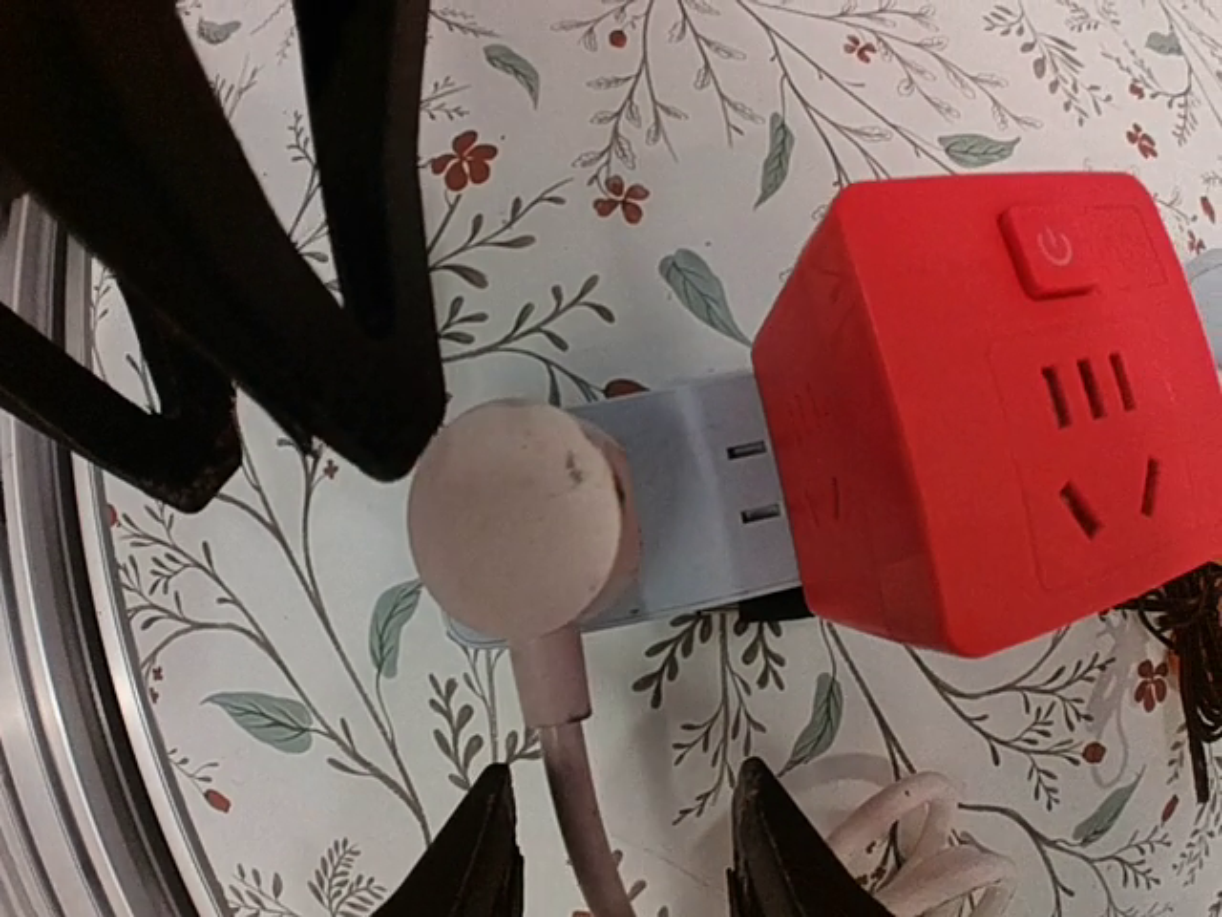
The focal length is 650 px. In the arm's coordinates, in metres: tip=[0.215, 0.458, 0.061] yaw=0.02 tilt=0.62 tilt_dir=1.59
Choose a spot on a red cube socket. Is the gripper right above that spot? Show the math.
Red cube socket: at (986, 377)
Going straight down, the gripper lands at: (621, 722)
Error right in the picture: about 0.044 m
Error up in the picture: about 0.054 m
Picture right, in the arm's axes = (cos(yaw), sin(yaw)) = (cos(0.02), sin(0.02)) = (1.000, 0.020)
Picture up, in the arm's axes = (-sin(yaw), cos(yaw)) = (-0.020, 1.000)
Move = error right * picture right + error up * picture up = 0.044 * (1.000, 0.020) + 0.054 * (-0.020, 1.000) = (0.043, 0.055) m
New position = tip + move = (0.215, 0.458) + (0.043, 0.055) = (0.258, 0.513) m
Length of the move = sqrt(0.043^2 + 0.055^2) = 0.070 m
Lined up (within 0.02 m)? 0.070 >= 0.02, so no
